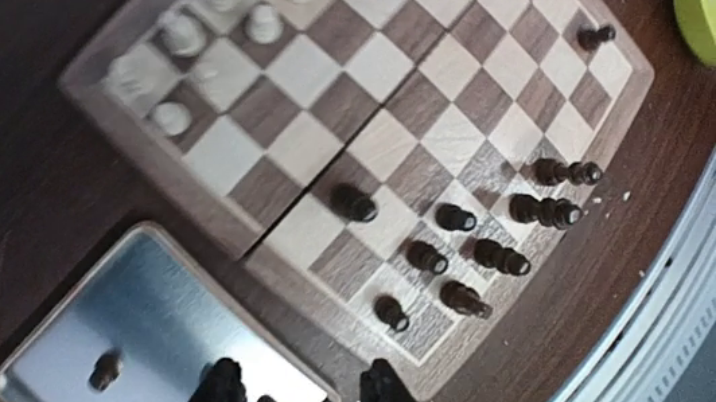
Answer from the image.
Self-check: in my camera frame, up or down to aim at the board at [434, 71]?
up
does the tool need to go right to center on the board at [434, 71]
yes
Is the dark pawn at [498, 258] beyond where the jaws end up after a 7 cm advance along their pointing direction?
yes
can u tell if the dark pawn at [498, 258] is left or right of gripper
right
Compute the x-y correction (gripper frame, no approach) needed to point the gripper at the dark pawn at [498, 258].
right: 10.4 cm; down: 5.9 cm
